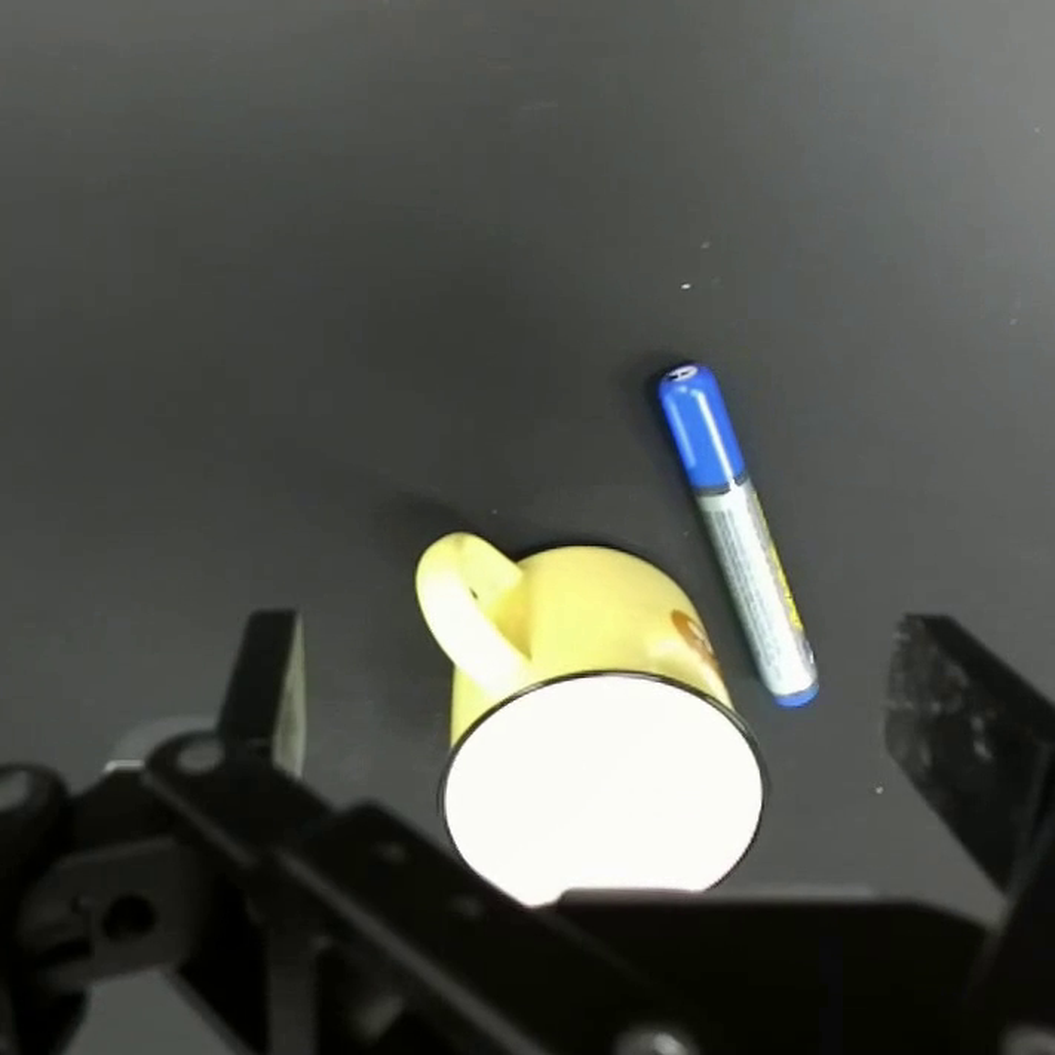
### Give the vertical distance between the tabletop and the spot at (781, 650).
17 mm.

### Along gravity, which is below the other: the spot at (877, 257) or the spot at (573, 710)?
The spot at (877, 257).

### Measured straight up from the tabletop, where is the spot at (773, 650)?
17 mm.

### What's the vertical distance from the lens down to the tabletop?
331 mm.

